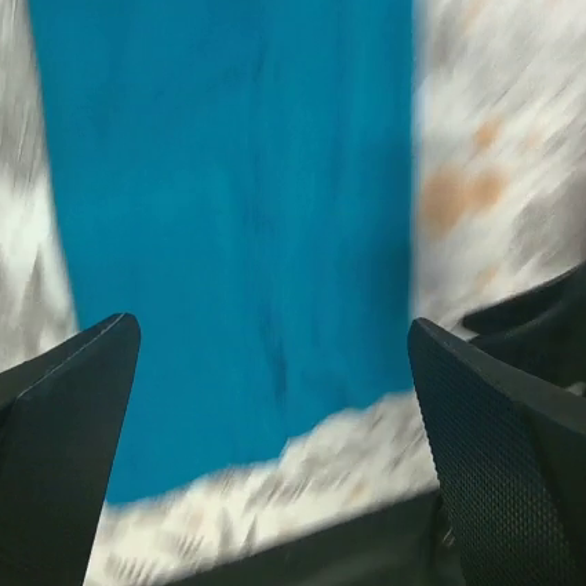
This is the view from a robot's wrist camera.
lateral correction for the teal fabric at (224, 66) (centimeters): left: 2.3
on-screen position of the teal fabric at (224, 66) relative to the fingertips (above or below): above
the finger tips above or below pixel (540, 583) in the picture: above
